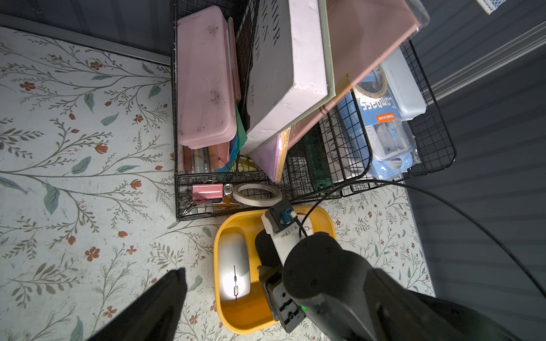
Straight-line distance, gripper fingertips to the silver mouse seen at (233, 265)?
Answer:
Straight-line range from the fingertips to the silver mouse seen at (233, 265): 256 mm.
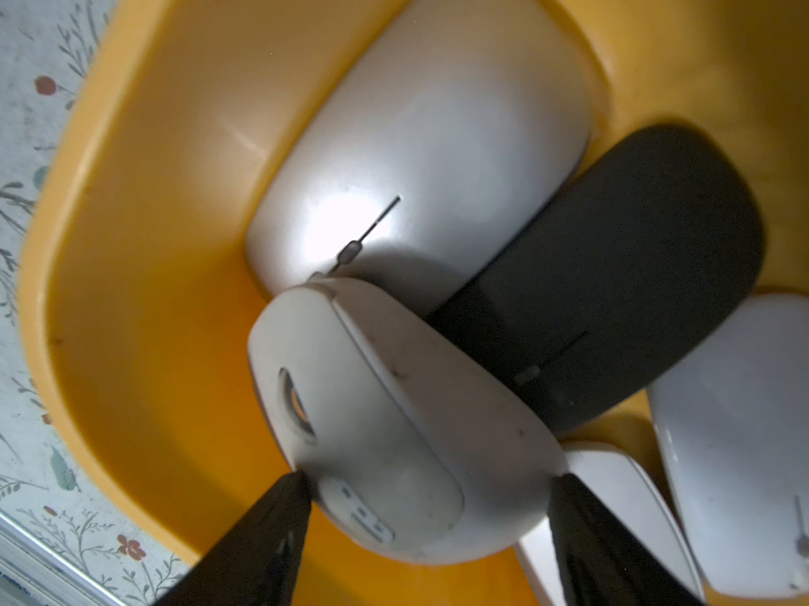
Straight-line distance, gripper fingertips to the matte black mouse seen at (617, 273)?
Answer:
Straight-line range from the fingertips to the matte black mouse seen at (617, 273): 75 mm.
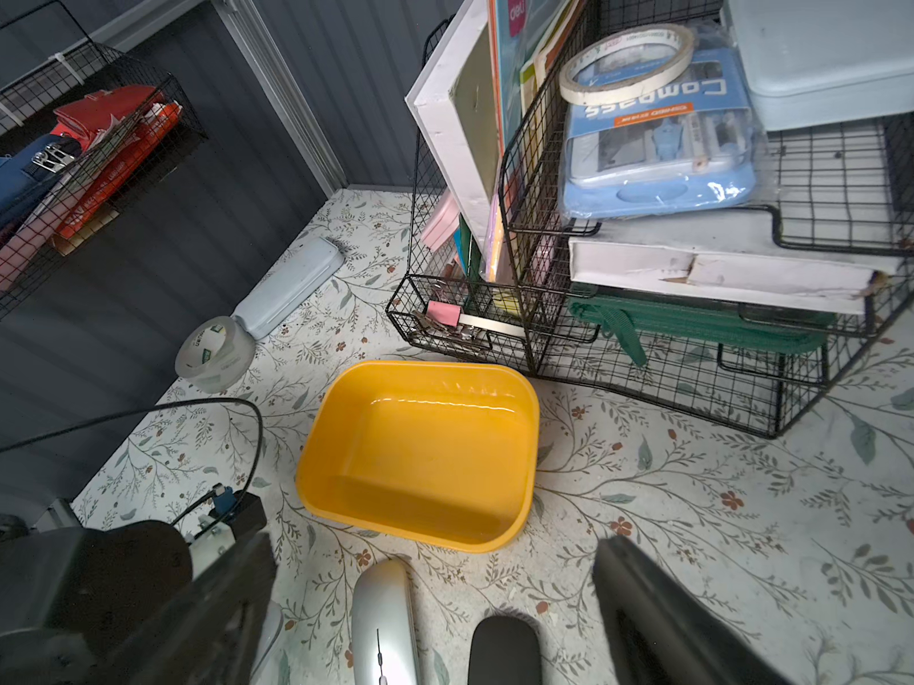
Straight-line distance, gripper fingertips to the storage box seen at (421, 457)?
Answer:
Straight-line range from the fingertips to the storage box seen at (421, 457): 347 mm.
